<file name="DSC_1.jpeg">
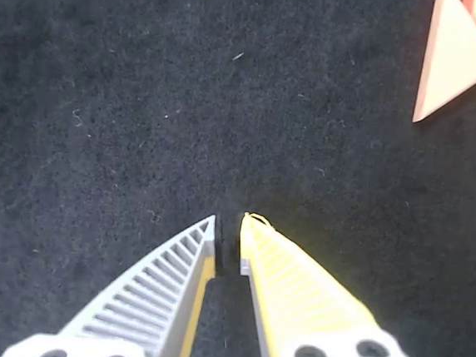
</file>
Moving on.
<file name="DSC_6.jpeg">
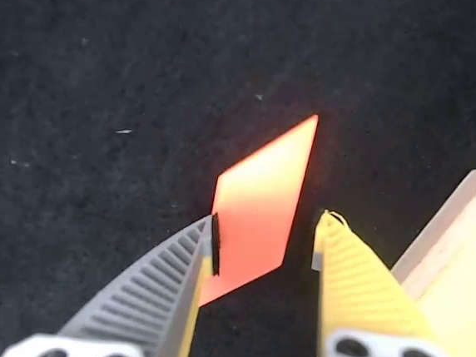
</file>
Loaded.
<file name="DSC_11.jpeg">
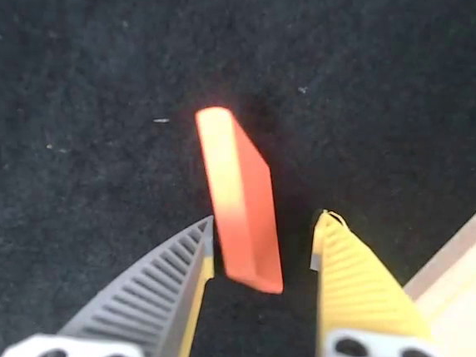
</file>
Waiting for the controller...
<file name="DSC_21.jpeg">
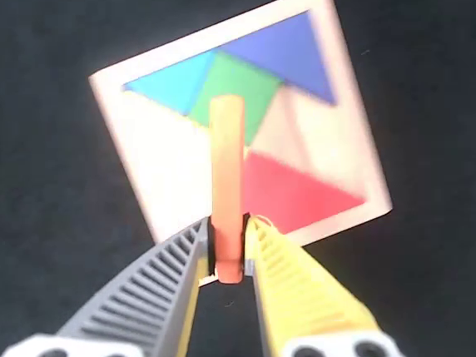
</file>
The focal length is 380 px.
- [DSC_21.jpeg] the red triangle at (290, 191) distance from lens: 201 millimeters
